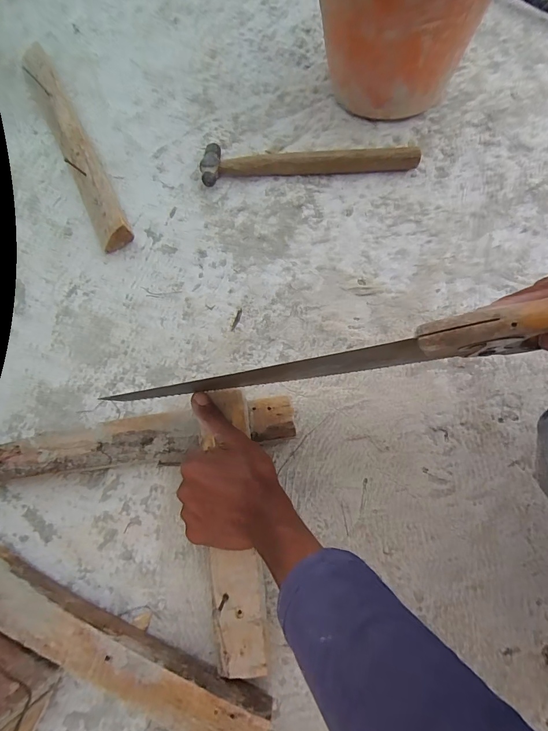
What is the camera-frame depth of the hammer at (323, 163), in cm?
57.8
